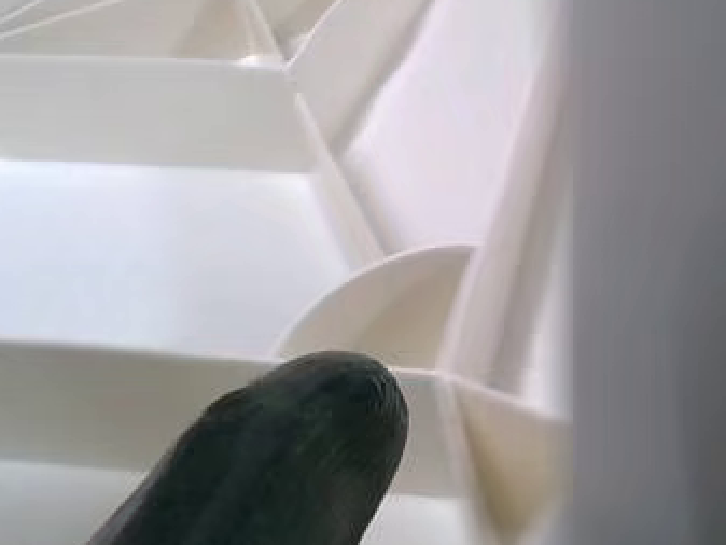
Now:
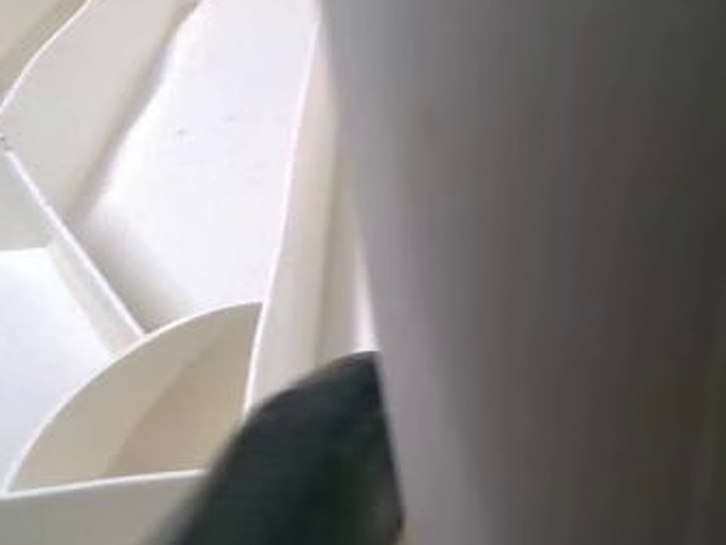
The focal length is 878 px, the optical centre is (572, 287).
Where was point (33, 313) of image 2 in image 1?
[299, 224]
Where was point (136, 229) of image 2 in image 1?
[383, 168]
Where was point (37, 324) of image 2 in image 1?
[301, 234]
